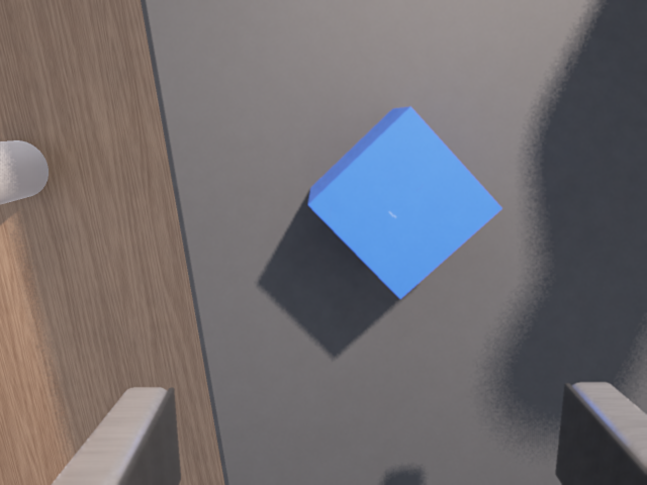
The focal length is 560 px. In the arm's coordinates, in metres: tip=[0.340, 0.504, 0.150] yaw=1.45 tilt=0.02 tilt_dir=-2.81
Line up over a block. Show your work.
Block: at (401, 200)
Going straight down, the gripper lands at: (353, 324)
Offset right in the image ≈ 0.010 m
Offset up in the image ≈ 0.044 m
Image right, in the arm's axes = (cos(yaw), sin(yaw)) = (cos(1.45), sin(1.45)) = (0.121, 0.993)
Image up, in the arm's axes = (-sin(yaw), cos(yaw)) = (-0.993, 0.121)
Move = offset right × image right + offset up × image up = 0.010 × (0.121, 0.993) + 0.044 × (-0.993, 0.121) = (-0.042, 0.015) m
Target = tip + move = (0.340, 0.504) + (-0.042, 0.015) = (0.298, 0.519) m
Length of the move = √((-0.042)² + 0.015²) = 0.045 m
Lined up to begin with (within 0.02 m)? 0.045 ≥ 0.02, so no
